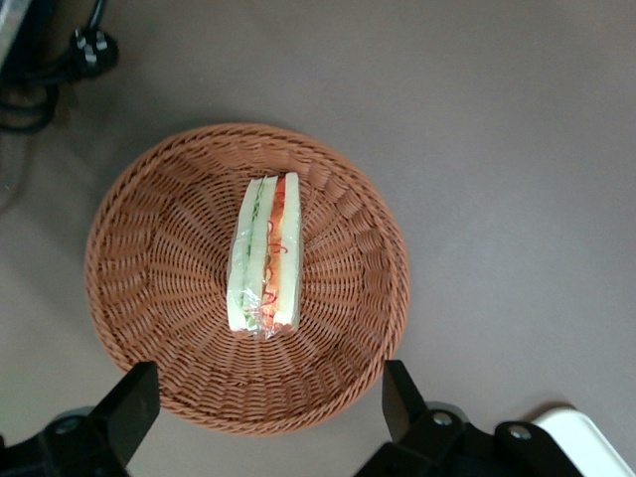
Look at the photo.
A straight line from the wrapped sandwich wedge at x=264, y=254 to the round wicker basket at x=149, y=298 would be 18 centimeters long.
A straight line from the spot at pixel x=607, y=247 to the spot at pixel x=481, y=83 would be 21 centimeters long.
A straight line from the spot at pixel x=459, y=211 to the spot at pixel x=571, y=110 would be 14 centimeters long.
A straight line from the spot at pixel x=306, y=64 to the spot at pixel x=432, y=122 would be 13 centimeters long.
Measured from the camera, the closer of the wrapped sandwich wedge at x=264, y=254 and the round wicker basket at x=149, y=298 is the wrapped sandwich wedge.
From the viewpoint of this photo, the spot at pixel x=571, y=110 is 36 centimeters away.
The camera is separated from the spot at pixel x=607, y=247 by 39 centimeters.
